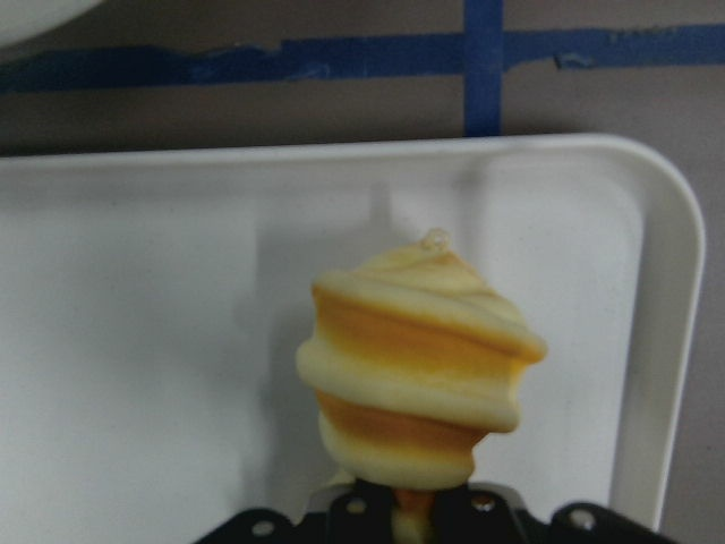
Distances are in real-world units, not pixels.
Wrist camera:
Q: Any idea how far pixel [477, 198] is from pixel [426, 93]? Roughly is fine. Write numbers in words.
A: thirty-two millimetres
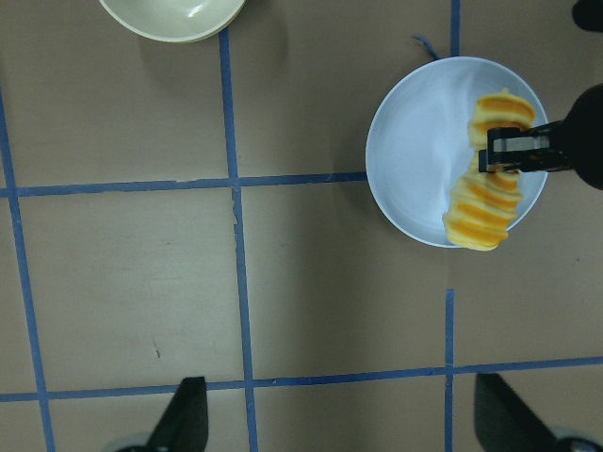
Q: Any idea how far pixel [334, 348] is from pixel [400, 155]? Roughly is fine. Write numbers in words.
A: two hundred thirty-eight millimetres
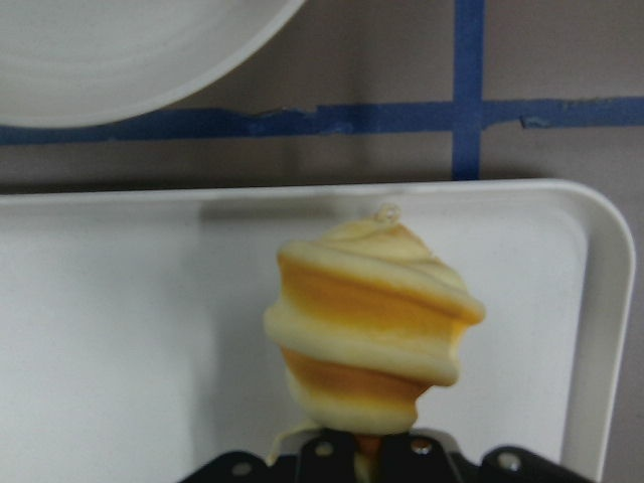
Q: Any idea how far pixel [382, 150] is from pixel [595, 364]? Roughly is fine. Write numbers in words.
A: one hundred nineteen millimetres
